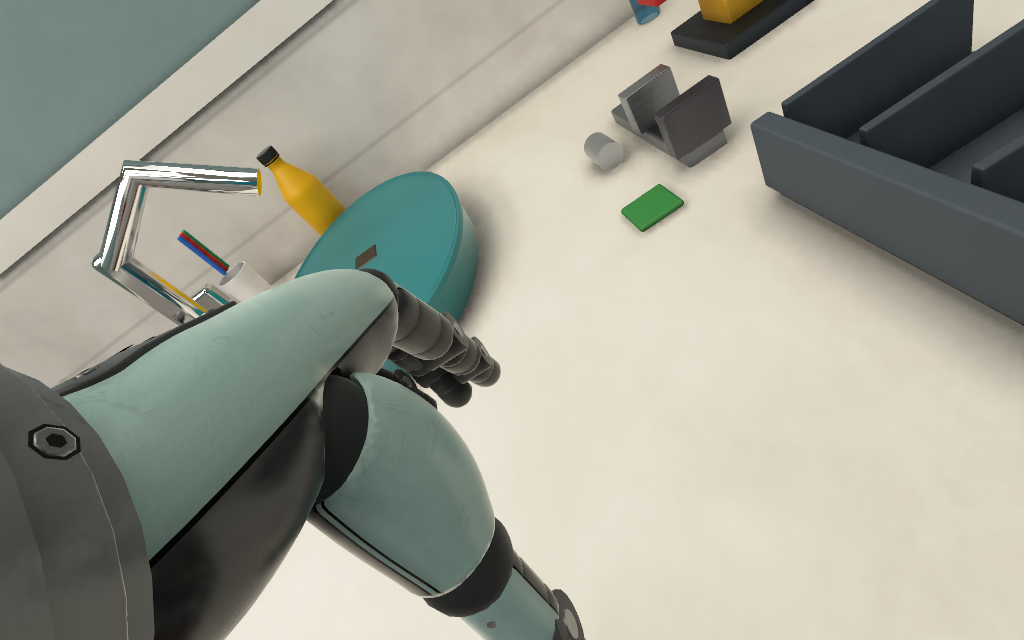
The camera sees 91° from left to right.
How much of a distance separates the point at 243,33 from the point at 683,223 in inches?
30.74

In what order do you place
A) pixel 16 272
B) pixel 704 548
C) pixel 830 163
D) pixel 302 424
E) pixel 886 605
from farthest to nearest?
pixel 16 272 → pixel 830 163 → pixel 704 548 → pixel 886 605 → pixel 302 424

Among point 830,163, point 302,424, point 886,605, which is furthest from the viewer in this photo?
point 830,163

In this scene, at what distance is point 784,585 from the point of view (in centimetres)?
28.8

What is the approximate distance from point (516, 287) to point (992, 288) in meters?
0.419

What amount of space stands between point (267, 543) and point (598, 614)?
0.325 meters

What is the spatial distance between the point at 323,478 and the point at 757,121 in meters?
0.466

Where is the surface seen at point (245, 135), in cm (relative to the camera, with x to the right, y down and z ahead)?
(-48.7, -33.7, 91.6)

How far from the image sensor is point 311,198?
2.948ft

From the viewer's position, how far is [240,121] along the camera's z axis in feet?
2.958

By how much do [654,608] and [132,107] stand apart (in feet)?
3.463

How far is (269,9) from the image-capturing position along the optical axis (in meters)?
0.814

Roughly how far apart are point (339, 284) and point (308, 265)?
2.657 ft

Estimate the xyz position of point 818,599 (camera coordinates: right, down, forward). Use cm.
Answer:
(16.9, 15.4, 27.6)

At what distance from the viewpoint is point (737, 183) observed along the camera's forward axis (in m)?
0.520

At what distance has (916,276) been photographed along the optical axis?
360 mm

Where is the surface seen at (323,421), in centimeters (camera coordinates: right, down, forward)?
(-3.0, 1.6, 8.0)

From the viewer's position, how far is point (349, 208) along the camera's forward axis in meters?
0.932

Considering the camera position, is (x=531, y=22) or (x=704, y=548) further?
(x=531, y=22)

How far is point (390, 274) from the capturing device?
2.187 feet

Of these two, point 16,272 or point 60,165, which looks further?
point 16,272

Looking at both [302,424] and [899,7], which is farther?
[899,7]

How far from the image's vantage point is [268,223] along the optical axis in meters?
1.016
